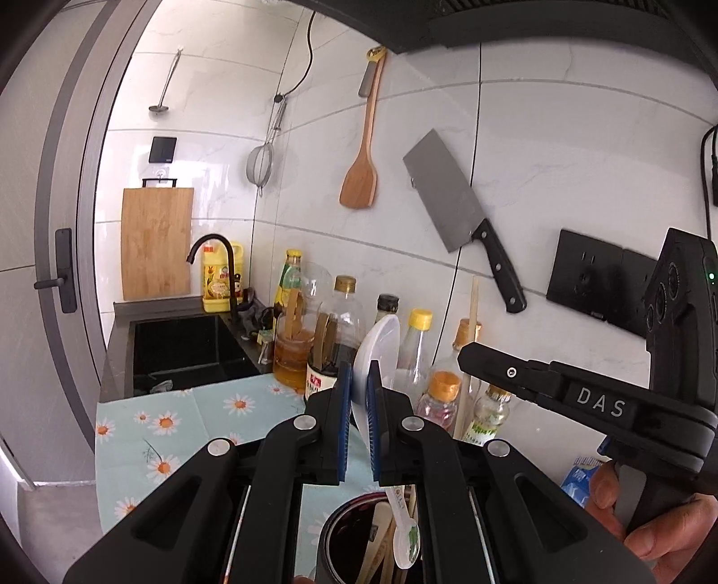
The depth of the surface at (505,183) is thirty-one centimetres.
The black sink at pixel (184,351) and the daisy tablecloth at pixel (180,431) sit about fifty-four centimetres from each other.
The depth of the cleaver at pixel (453,211) exceeds that of the dark round utensil holder at pixel (355,539) by nineteen centimetres.
The camera's distance to the strainer at pixel (260,164) comes out to seventy-seven centimetres.
Seen from the camera, the black sink at pixel (184,351) lies at a depth of eighty-one centimetres.
The z-distance from the camera to the wooden spatula at pixel (359,180) is fifty centimetres.
